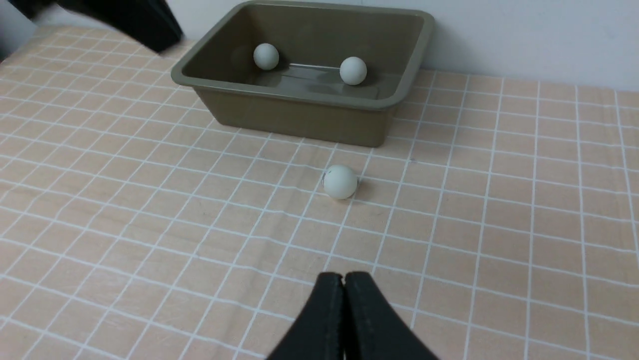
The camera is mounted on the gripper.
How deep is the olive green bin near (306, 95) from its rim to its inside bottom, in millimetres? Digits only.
89
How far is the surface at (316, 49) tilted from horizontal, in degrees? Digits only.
85
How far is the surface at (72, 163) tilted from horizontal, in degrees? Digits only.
0
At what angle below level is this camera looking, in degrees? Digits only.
44
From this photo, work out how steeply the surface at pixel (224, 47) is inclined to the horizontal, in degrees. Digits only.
77
